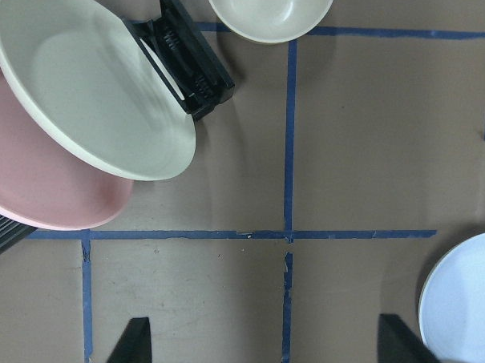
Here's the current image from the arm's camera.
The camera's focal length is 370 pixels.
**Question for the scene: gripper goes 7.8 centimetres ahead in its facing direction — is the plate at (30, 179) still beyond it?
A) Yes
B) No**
A) Yes

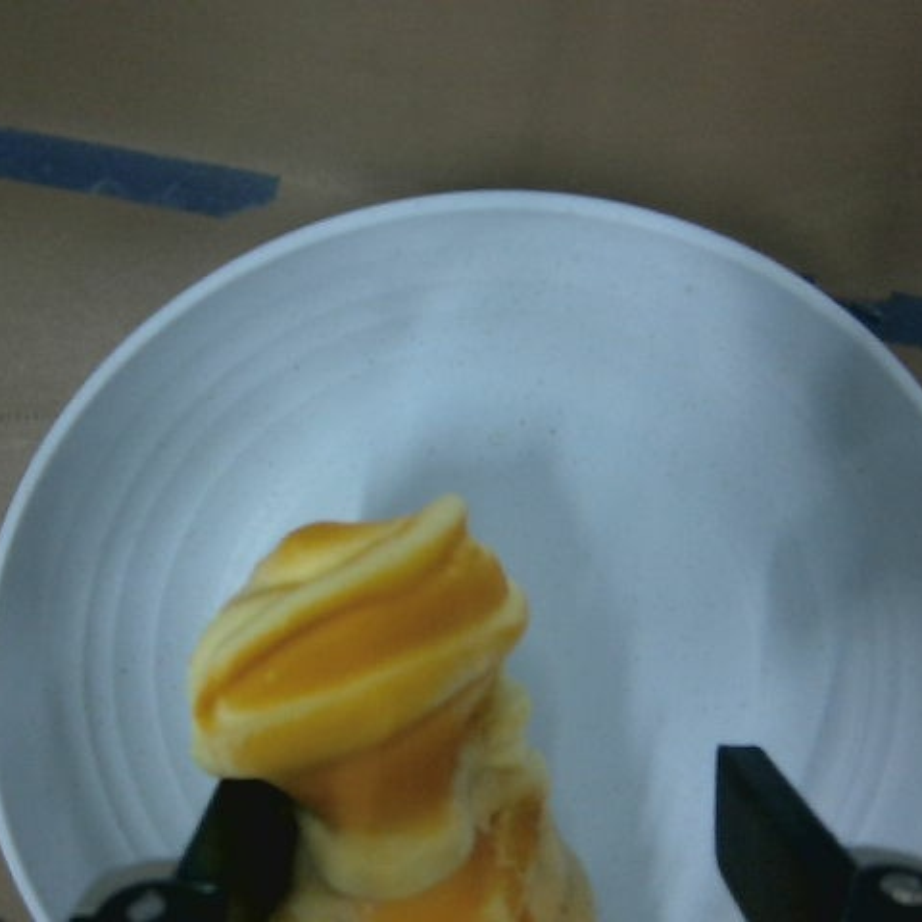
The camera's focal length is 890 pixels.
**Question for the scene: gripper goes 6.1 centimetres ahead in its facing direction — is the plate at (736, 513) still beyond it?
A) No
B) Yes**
A) No

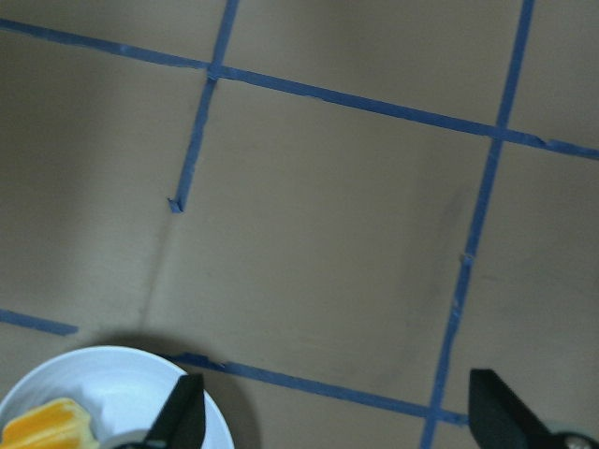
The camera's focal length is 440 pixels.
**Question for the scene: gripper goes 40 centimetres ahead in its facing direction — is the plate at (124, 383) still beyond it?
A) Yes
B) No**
B) No

